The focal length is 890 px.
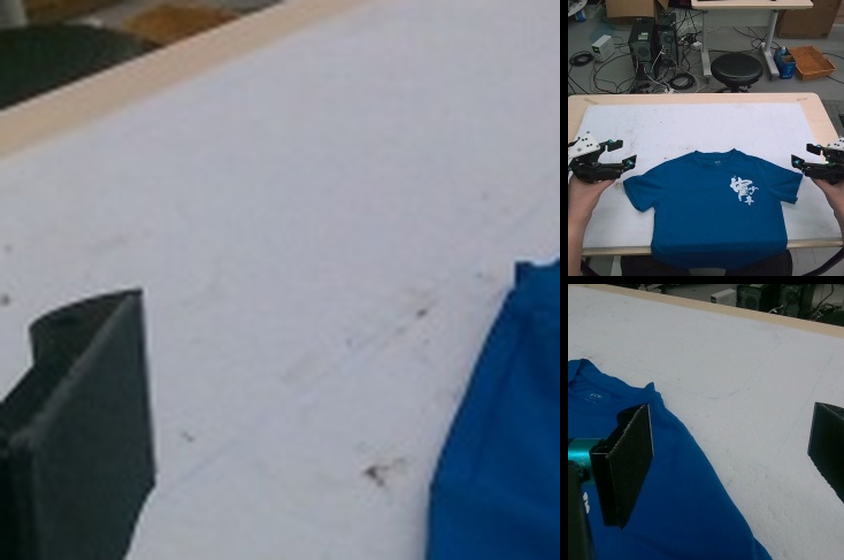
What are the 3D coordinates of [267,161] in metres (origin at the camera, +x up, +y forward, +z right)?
(0.052, 0.401, -0.005)

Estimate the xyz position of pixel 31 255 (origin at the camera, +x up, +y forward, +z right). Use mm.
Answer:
(9, 351, -95)

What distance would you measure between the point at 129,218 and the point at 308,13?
23.3 cm

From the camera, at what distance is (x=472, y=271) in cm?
32.9

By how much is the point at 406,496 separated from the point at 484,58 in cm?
30.6

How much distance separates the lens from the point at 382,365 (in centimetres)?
28.9

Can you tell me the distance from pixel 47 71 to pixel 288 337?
0.838 metres

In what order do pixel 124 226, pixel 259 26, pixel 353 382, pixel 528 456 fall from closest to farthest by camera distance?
pixel 528 456
pixel 353 382
pixel 124 226
pixel 259 26

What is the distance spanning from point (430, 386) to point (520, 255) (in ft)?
0.271

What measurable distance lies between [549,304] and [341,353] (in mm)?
71

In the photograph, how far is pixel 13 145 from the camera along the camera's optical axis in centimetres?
42.5

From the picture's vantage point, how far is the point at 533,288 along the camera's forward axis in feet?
0.974

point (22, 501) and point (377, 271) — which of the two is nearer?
point (22, 501)

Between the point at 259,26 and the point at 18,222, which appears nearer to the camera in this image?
the point at 18,222

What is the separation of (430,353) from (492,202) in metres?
0.100

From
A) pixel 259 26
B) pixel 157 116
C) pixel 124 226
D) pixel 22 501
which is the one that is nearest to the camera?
pixel 22 501

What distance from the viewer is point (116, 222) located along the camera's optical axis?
366 mm

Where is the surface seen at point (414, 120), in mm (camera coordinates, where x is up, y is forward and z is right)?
(75, 427, 65)

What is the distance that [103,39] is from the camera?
113.8 centimetres

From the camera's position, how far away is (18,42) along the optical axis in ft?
3.724

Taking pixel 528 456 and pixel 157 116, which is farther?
pixel 157 116

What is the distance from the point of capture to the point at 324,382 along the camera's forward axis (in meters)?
0.285

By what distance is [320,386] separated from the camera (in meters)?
0.284
